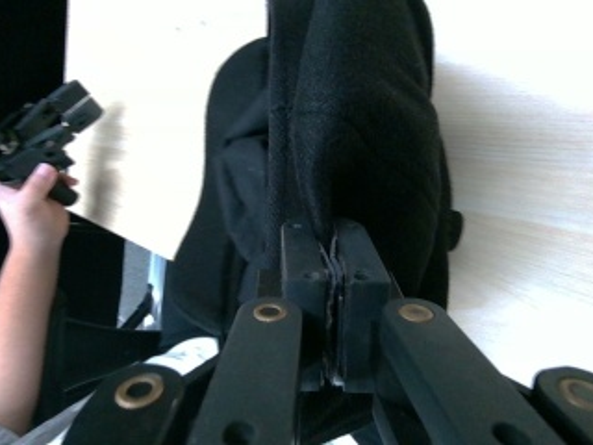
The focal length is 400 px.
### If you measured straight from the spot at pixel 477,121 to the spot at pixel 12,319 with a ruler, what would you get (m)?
My estimate is 0.505 m.

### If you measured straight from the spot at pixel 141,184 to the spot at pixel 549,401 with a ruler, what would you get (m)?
My estimate is 0.464 m.

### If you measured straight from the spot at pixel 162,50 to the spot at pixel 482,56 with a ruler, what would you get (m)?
My estimate is 0.329 m.

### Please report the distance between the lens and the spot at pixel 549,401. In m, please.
Close to 0.055 m.

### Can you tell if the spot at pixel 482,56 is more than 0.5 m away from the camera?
No.

